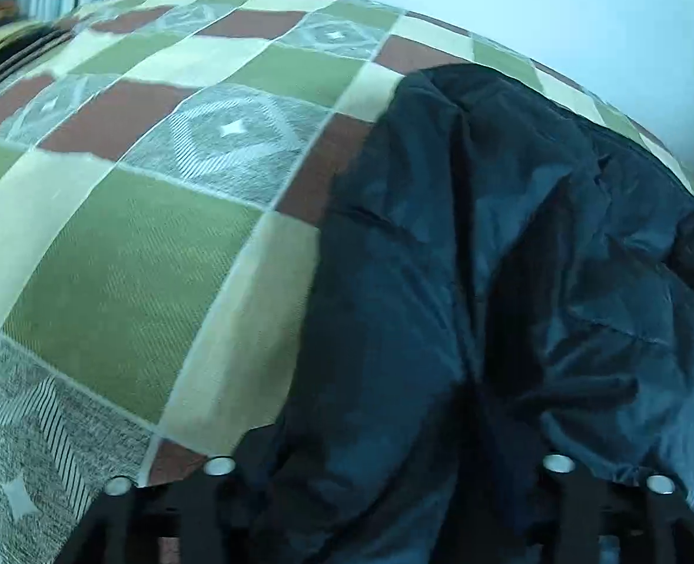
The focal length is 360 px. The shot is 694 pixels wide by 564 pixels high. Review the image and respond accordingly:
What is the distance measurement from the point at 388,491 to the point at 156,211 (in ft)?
0.529

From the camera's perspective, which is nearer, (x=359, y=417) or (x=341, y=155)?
(x=359, y=417)

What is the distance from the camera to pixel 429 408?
96 millimetres

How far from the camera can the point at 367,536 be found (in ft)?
0.229

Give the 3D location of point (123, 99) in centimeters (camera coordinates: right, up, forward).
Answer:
(-18.8, 15.1, 22.7)

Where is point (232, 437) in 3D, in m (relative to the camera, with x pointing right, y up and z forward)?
(-0.041, -0.052, 0.110)

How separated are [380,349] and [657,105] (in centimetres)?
77.2

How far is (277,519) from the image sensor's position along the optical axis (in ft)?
0.227

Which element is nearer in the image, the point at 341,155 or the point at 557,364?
the point at 557,364

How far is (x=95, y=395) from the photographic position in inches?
4.22

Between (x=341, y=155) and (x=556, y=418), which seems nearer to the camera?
(x=556, y=418)

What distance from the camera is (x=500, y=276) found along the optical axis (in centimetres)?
12.8

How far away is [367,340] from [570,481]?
66 millimetres

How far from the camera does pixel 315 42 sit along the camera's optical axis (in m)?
0.326

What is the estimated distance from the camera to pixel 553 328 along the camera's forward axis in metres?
0.107

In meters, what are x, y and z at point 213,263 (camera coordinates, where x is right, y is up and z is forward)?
(-0.059, 0.009, 0.150)

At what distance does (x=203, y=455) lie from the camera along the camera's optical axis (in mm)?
105

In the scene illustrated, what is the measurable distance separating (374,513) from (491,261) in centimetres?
9.8

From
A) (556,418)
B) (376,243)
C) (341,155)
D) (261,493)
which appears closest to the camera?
(261,493)

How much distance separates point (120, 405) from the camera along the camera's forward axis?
0.353 ft

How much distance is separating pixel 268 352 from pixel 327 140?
144 millimetres

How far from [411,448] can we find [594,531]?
56 mm

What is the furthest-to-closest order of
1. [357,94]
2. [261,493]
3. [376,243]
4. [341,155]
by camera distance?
[357,94] → [341,155] → [376,243] → [261,493]
